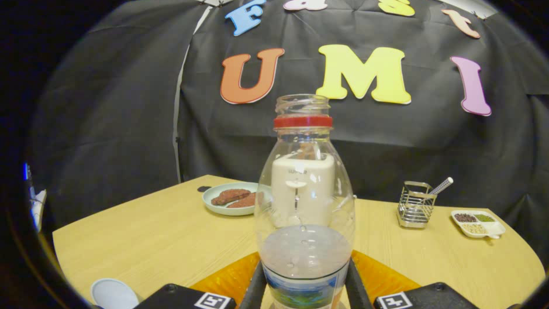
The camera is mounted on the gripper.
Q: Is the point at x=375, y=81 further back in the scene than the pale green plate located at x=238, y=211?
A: yep
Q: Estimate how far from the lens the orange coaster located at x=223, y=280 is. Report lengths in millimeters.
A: about 91 millimeters
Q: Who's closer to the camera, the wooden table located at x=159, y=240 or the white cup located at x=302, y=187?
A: the white cup
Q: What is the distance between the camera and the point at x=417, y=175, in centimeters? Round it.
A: about 50 centimeters
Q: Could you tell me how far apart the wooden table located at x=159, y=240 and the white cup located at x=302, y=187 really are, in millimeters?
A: about 384 millimeters
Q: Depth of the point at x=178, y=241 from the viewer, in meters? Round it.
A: about 0.31 meters
